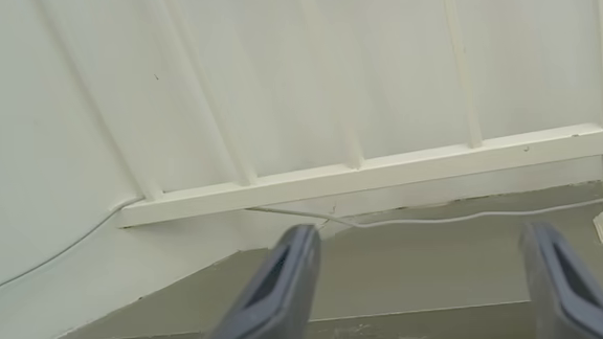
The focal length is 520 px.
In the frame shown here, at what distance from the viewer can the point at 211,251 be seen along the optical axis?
107.7 cm

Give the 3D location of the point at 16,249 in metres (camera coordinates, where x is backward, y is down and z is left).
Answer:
(-0.929, 0.135, 0.464)

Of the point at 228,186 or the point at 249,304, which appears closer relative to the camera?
the point at 249,304

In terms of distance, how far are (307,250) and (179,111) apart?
92.7 cm

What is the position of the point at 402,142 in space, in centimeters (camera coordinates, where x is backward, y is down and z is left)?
(-100.2, -5.2, -20.0)

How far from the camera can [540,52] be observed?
85.4 cm

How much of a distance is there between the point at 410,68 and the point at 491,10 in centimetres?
17.4

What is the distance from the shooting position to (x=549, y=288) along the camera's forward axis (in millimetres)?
81

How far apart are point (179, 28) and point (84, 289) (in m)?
0.51

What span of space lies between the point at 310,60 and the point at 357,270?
1.338ft

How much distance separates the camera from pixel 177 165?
1012 millimetres

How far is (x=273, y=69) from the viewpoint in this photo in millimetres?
1023

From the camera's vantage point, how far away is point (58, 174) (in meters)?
0.93

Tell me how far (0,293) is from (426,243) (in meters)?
0.72

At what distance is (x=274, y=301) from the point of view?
0.09 m

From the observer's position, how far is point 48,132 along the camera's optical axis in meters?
0.91

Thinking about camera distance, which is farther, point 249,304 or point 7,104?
point 7,104

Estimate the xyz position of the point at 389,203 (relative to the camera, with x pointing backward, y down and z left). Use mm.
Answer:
(-1016, 70, -178)

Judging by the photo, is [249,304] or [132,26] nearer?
[249,304]

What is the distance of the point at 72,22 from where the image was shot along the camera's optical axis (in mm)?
882

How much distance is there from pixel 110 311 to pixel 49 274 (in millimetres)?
127
